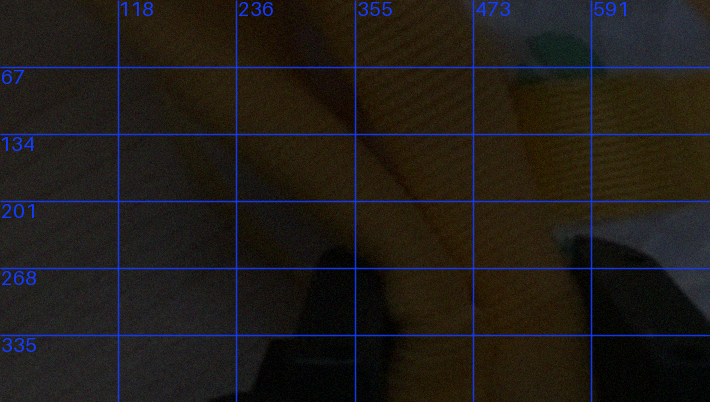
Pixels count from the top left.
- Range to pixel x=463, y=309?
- About 8.8 centimetres.
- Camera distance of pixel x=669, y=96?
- About 10.7 centimetres.
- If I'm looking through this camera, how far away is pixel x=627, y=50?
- About 11.5 centimetres.
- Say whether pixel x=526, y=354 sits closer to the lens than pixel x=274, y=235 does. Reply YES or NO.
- YES.
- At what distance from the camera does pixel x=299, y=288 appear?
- About 11.4 centimetres.
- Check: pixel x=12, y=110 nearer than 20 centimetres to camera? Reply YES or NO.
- YES.
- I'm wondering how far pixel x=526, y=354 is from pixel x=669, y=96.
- About 4.6 centimetres.
